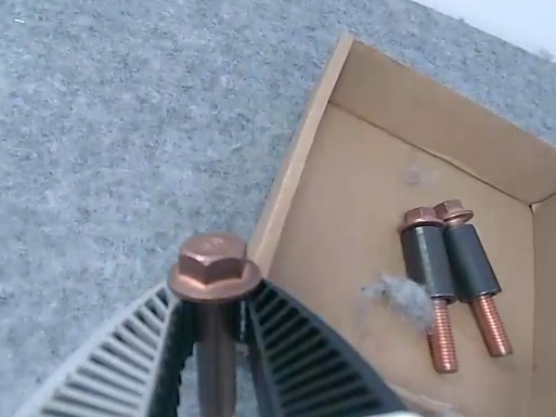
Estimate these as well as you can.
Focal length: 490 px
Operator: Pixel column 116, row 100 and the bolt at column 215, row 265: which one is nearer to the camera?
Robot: bolt at column 215, row 265
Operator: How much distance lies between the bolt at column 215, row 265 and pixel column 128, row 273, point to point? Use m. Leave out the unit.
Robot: 0.092
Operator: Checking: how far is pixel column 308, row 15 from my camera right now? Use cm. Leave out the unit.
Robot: 30.8
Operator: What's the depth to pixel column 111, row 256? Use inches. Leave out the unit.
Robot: 7.2
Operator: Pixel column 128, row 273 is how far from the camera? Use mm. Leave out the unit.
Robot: 182
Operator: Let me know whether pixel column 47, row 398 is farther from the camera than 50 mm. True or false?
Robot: True.
